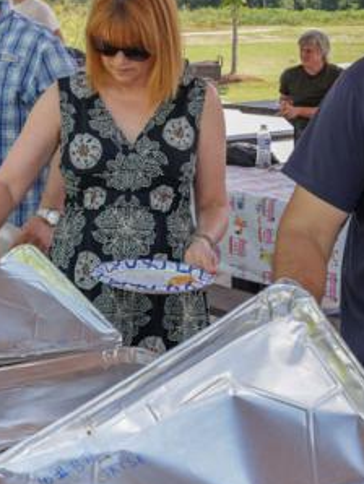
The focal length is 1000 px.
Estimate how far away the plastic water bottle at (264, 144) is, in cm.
442.6
